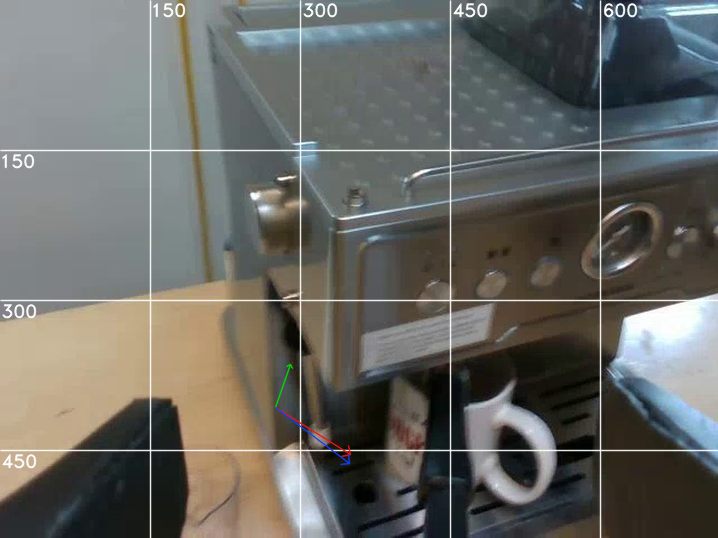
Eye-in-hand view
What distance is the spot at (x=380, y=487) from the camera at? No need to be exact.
48 cm.

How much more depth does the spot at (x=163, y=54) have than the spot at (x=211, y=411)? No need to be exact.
Around 31 cm, I think.

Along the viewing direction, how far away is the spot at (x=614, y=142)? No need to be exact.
The depth is 32 cm.

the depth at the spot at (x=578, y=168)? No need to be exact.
Looks like 31 cm.

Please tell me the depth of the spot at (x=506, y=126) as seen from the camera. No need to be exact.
Approximately 34 cm.

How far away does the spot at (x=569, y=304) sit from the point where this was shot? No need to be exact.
The depth is 35 cm.

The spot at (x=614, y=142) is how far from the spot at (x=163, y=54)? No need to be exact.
Just about 73 cm.

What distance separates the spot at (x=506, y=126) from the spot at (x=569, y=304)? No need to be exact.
I'd say 10 cm.

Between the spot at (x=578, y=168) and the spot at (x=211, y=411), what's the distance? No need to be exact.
Somewhere around 40 cm.

